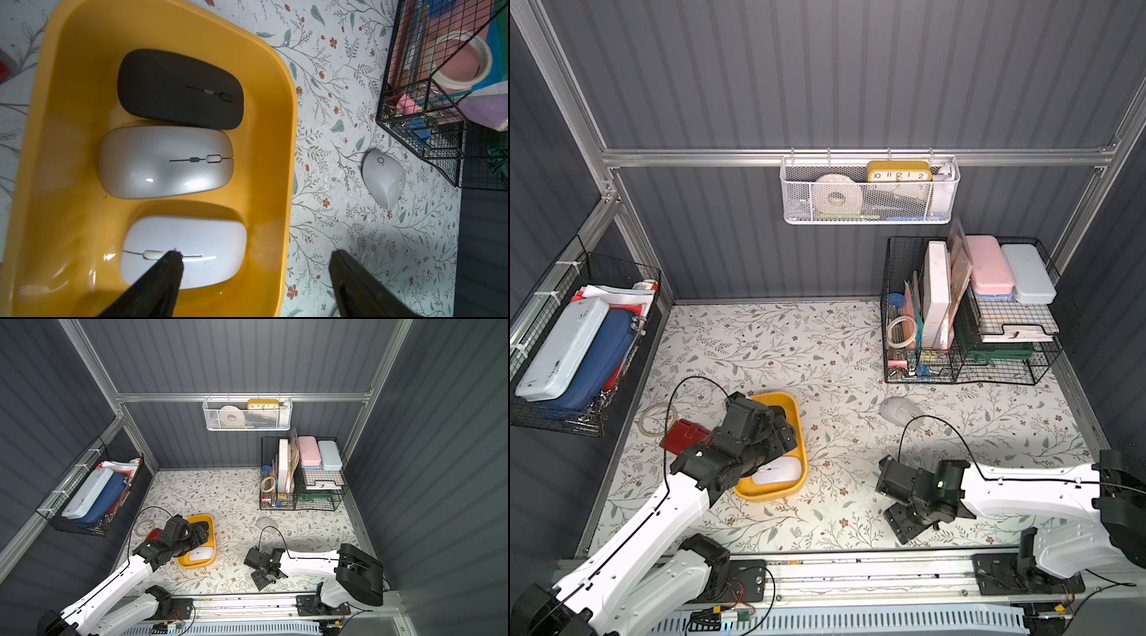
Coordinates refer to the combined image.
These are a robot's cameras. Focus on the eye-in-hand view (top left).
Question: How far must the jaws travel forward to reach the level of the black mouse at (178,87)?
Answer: ~10.0 cm.

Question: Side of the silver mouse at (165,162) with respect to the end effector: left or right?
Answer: Left.

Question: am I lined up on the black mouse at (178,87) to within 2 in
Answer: Nope.

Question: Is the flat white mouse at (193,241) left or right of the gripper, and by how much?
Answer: 5.2 cm left.

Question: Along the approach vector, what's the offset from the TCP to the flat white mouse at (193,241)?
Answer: ~4.4 cm.

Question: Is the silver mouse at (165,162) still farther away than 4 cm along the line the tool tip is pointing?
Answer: Yep.

